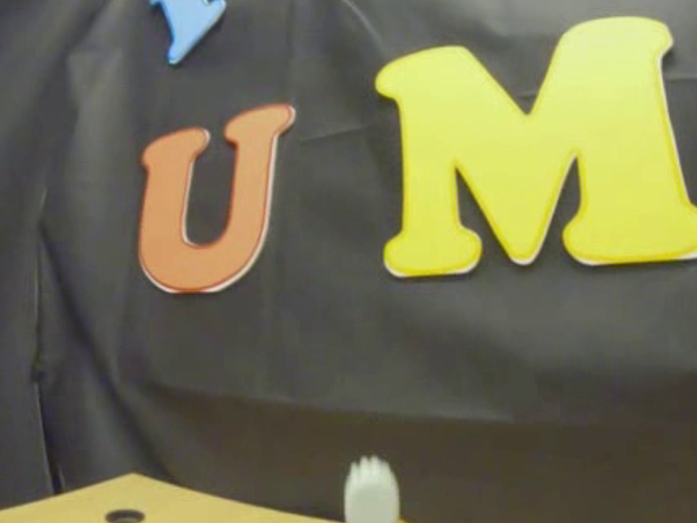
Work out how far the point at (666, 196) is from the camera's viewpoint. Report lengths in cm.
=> About 43.7 centimeters.
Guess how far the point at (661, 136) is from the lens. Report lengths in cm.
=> About 44.6 centimeters.
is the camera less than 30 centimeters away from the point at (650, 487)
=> No.
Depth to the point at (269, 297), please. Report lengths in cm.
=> About 67.5 centimeters.
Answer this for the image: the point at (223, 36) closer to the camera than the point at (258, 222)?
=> No.
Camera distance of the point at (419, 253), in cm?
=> About 57.3 centimeters.
